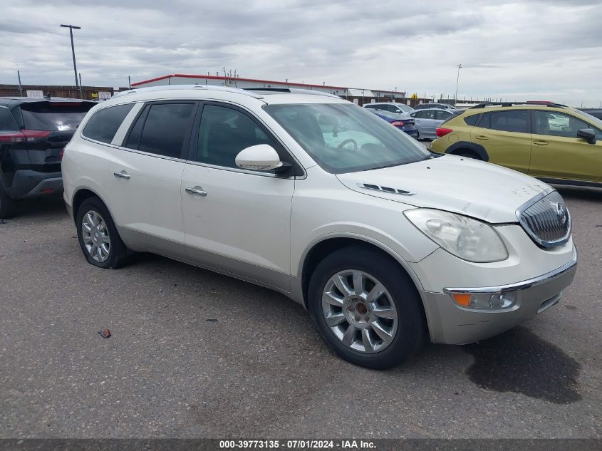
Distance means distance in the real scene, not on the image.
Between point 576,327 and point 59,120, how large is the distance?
7.04m

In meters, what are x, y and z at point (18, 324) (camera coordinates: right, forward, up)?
(-2.21, 3.92, -0.77)

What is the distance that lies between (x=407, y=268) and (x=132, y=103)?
3.24 m

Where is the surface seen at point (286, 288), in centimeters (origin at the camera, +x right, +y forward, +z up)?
(-10, 357, -45)

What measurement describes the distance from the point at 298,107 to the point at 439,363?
2.16m

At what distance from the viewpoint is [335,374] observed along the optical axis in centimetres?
315

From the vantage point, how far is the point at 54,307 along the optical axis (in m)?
4.23

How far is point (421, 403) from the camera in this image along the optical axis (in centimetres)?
286

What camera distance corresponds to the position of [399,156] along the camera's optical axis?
3.93 m

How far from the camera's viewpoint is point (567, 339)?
358cm

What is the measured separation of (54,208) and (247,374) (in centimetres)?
636

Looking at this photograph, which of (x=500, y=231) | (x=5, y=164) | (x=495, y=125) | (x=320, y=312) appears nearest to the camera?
(x=500, y=231)

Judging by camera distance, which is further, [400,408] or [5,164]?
[5,164]

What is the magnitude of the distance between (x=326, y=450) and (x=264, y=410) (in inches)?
18.2

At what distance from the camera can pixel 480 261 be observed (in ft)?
8.96

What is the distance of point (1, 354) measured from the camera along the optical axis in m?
3.46

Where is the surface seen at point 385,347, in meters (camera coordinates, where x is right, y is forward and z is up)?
(0.51, 3.07, -0.75)

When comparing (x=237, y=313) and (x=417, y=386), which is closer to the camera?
(x=417, y=386)

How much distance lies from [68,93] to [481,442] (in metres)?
33.4

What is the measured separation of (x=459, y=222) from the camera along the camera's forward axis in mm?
2797

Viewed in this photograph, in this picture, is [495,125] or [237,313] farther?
[495,125]

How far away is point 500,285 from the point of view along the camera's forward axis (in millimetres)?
2715

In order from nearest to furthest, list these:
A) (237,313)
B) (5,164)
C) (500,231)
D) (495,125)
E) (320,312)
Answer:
1. (500,231)
2. (320,312)
3. (237,313)
4. (5,164)
5. (495,125)
